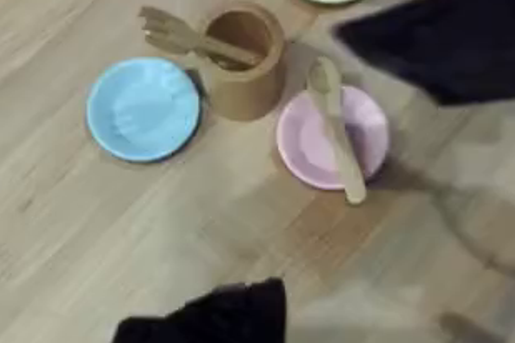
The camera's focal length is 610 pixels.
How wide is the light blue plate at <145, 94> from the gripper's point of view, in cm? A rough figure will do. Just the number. 8
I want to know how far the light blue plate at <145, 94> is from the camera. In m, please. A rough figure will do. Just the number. 0.44
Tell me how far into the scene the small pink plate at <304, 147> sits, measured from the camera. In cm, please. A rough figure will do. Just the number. 43
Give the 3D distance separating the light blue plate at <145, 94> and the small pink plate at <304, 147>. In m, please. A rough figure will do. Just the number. 0.12
